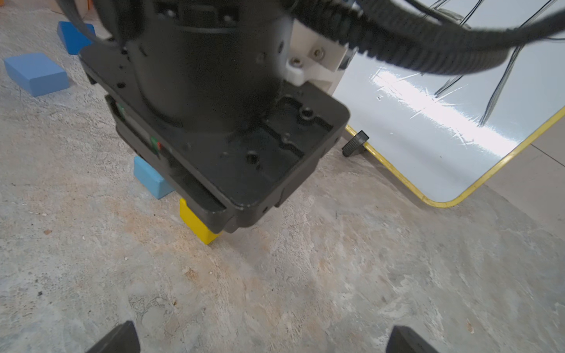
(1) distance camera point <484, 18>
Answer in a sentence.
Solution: Point <484, 18> lies at roughly 299 mm from the camera.
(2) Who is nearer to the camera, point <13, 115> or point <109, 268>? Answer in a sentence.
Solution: Of point <13, 115> and point <109, 268>, the one in front from the camera's view is point <109, 268>.
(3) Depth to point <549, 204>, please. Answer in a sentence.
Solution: From the viewpoint of this photo, point <549, 204> is 465 mm away.
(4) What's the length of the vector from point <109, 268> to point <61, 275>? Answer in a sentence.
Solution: The actual distance between point <109, 268> and point <61, 275> is close to 24 mm.
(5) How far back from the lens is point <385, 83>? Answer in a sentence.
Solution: The distance between the lens and point <385, 83> is 332 mm.
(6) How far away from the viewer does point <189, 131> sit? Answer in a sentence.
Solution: Seen from the camera, point <189, 131> lies at a depth of 89 mm.
